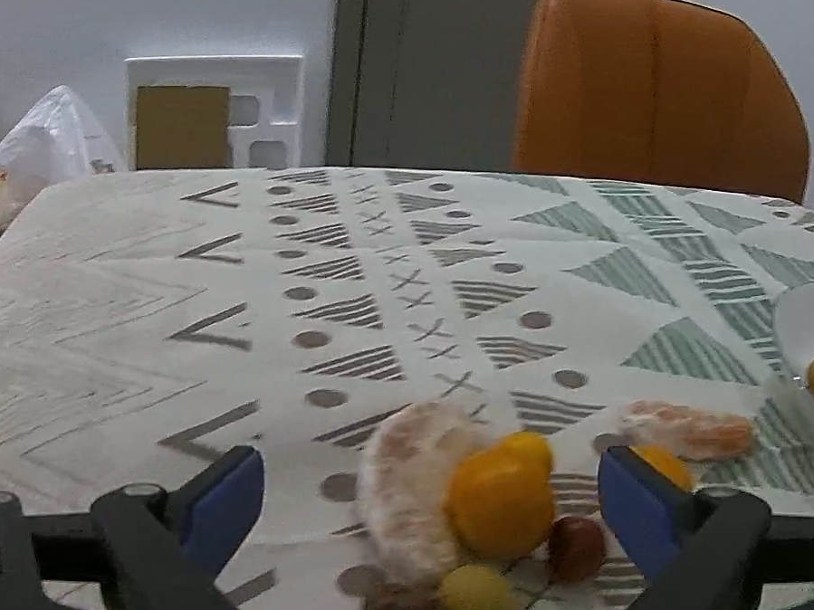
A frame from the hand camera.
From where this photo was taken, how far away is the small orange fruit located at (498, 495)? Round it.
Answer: Roughly 0.23 m from the viewpoint.
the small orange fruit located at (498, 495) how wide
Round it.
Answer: Probably around 0.04 m.
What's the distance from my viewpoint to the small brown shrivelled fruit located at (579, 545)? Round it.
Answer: 0.23 m or so.
